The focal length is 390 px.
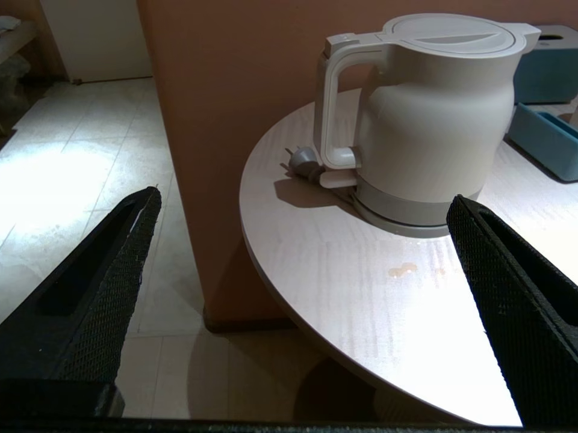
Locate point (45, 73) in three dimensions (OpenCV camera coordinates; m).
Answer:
(-1.766, -1.043, 2.759)

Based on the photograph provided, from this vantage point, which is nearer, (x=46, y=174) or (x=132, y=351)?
(x=132, y=351)

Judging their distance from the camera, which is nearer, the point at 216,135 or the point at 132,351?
the point at 216,135

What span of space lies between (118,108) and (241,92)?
200.6cm

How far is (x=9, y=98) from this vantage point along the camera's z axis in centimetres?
218.2

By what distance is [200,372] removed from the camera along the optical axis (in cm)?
114.4

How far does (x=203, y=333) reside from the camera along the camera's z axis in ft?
4.07

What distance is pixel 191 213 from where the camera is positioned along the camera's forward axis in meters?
0.93

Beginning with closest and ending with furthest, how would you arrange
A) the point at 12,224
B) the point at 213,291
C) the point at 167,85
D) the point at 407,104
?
the point at 407,104, the point at 167,85, the point at 213,291, the point at 12,224

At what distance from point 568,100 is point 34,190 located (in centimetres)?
206.8

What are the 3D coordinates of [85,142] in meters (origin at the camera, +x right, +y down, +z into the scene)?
(-1.142, -0.418, 2.144)

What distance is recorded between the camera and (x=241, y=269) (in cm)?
107.7

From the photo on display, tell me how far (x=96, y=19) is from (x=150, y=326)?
2280mm

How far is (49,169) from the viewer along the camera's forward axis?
195.8 centimetres

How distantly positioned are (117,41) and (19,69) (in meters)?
0.70

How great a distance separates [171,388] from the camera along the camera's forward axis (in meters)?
1.11

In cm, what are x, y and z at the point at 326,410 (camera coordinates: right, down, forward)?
(10.1, 53.3, 107.0)

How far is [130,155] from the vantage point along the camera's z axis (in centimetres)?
204.1

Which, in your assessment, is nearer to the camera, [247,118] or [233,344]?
[247,118]

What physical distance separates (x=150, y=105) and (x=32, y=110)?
770mm

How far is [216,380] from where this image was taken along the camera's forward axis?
1.13 metres

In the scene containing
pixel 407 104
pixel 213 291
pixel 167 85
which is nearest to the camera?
pixel 407 104

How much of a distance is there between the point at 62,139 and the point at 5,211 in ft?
1.99
